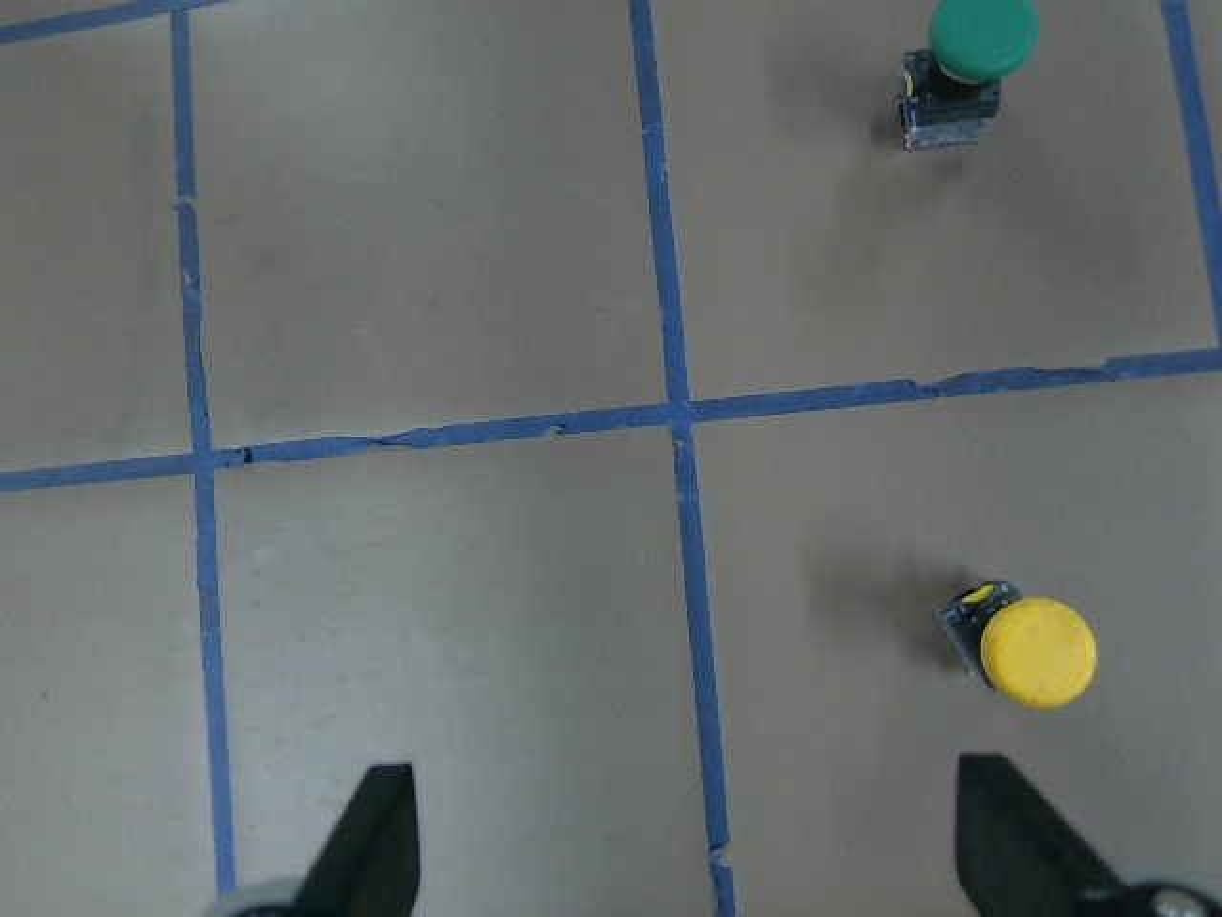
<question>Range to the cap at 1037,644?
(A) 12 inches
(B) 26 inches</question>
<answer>A</answer>
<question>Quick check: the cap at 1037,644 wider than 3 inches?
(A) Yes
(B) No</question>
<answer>B</answer>
